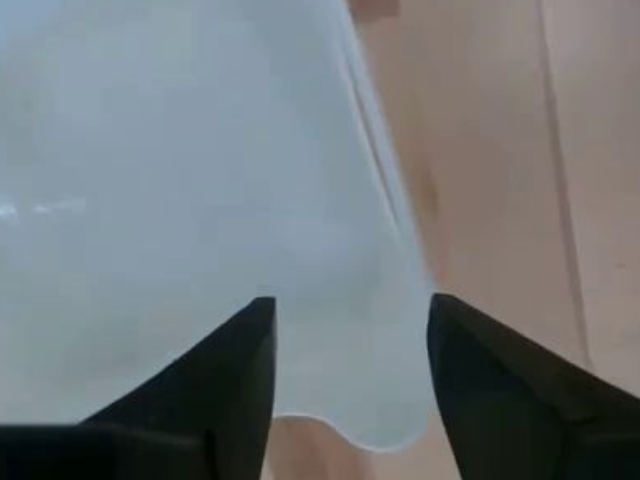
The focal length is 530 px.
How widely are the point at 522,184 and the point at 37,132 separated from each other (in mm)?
176

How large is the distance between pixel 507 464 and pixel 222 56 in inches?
6.02

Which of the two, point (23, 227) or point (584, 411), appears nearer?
point (584, 411)

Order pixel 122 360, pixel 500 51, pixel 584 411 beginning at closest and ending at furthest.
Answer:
pixel 584 411 < pixel 500 51 < pixel 122 360

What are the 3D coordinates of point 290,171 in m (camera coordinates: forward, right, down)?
(0.190, -0.011, -0.024)

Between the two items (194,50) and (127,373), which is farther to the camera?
(127,373)

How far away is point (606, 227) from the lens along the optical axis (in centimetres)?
19.0

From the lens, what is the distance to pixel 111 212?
0.199 meters

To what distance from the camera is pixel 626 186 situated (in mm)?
185

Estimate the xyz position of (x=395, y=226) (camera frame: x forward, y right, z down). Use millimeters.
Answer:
(195, 27, -5)

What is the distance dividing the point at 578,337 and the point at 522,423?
0.152 meters

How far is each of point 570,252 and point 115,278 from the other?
0.557 feet

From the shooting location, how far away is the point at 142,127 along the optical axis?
0.189 meters

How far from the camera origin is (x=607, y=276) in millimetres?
195

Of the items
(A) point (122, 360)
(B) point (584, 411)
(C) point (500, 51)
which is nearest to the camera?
(B) point (584, 411)

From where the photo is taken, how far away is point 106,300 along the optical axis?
0.209 metres

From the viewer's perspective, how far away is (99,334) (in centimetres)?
21.4

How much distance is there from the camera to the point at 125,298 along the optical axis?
8.20 inches

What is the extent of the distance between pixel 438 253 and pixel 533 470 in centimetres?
13.5

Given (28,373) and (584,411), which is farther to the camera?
(28,373)

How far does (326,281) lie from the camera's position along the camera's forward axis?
0.202 m

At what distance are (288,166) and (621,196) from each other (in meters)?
0.115

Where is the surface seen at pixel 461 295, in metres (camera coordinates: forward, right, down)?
(0.203, 0.053, 0.021)
